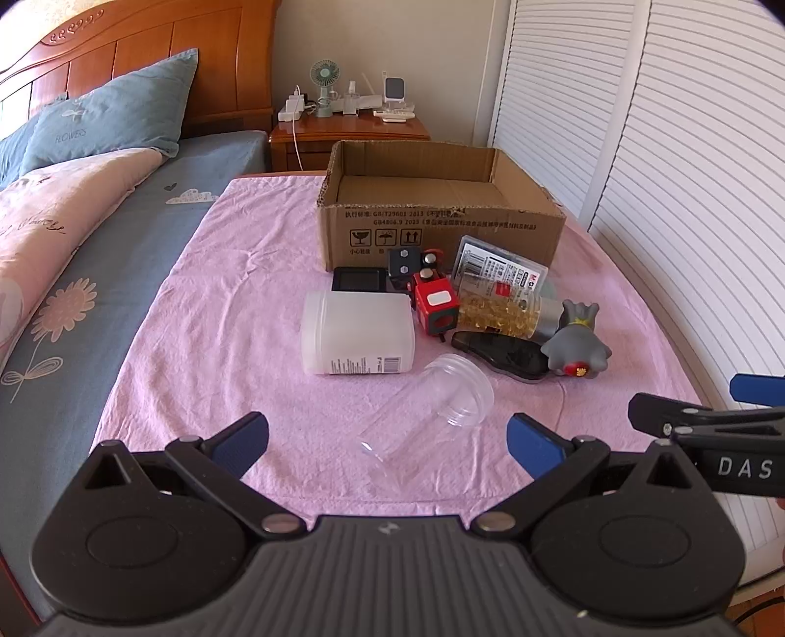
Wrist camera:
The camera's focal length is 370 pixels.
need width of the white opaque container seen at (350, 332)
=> The white opaque container seen at (350, 332) measures 8.2 centimeters across.
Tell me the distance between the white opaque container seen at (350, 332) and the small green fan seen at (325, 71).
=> A straight line from the white opaque container seen at (350, 332) to the small green fan seen at (325, 71) would be 112.6 centimeters long.
